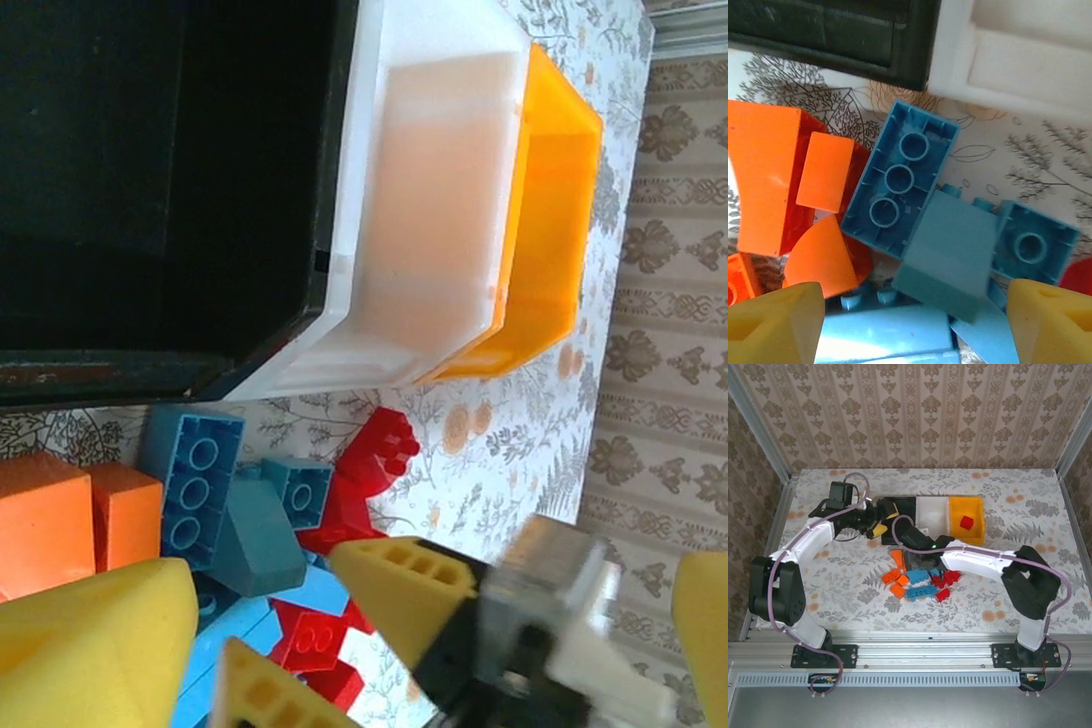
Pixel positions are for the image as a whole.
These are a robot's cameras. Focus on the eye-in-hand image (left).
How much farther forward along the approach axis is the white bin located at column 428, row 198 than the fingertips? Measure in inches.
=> Approx. 9.5 inches.
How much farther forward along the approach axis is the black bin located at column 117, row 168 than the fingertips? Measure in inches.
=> Approx. 5.7 inches.
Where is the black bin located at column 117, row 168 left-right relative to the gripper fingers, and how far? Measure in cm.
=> Roughly 11.0 centimeters left.
